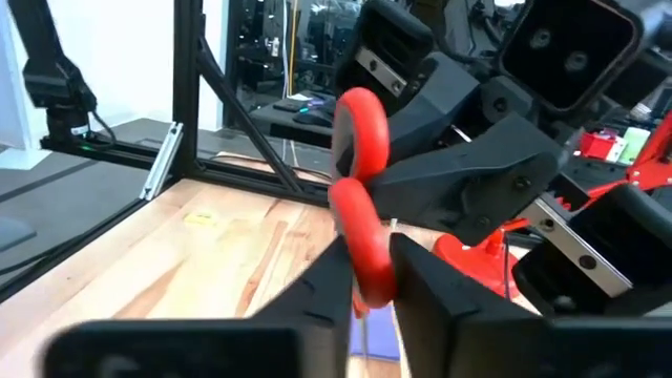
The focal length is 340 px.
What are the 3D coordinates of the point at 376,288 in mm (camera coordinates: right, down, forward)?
(9, 25, 88)

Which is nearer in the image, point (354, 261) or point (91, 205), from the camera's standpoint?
point (354, 261)

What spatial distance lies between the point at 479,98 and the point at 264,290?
342 mm

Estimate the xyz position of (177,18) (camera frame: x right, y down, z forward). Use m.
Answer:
(-0.263, -0.274, 0.537)

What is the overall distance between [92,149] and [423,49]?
69.3 centimetres

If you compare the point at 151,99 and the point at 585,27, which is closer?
the point at 585,27

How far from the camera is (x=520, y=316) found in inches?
2.20

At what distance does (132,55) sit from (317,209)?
117.55 inches

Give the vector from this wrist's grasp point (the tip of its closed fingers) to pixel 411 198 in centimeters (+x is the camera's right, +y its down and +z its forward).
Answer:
(1.6, -1.5, 2.1)

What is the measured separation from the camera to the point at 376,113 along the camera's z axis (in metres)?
0.117

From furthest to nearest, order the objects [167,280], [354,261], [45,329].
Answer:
[167,280]
[45,329]
[354,261]

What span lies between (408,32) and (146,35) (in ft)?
11.035

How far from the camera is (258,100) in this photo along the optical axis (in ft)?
11.865

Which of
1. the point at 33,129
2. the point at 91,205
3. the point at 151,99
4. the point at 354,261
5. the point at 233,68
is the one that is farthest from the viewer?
the point at 233,68

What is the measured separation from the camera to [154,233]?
18.70 inches

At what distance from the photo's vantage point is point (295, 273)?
459 mm

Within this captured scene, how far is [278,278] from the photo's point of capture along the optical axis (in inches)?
17.45

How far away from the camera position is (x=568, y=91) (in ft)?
0.531

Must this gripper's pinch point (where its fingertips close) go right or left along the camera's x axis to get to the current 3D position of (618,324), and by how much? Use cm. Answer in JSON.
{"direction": "right", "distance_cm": 1.8}

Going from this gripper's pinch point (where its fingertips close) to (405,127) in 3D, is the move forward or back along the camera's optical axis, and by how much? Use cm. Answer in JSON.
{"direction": "forward", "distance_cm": 3.8}

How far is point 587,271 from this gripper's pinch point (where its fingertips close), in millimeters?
127

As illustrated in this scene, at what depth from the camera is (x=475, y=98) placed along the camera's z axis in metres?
0.172

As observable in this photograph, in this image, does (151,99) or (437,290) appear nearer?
(437,290)

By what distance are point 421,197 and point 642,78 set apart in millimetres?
124

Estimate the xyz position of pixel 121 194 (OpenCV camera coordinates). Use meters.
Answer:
(-0.361, 0.008, 0.549)

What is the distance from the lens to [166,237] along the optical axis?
1.552ft

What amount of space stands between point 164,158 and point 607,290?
0.616 m
